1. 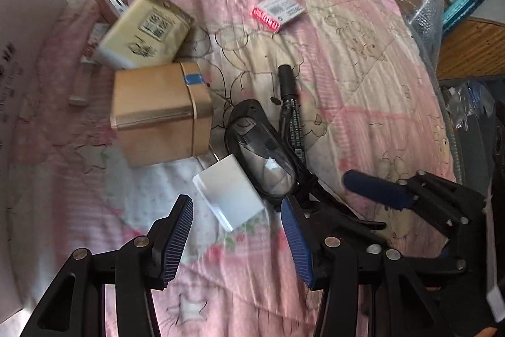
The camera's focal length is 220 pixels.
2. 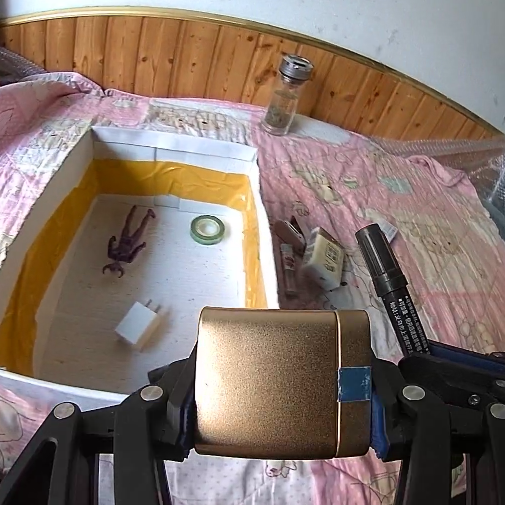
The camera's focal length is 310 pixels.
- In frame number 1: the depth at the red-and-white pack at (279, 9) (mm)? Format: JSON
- {"result_mm": 208}
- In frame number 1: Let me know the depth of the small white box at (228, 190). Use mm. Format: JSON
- {"result_mm": 134}
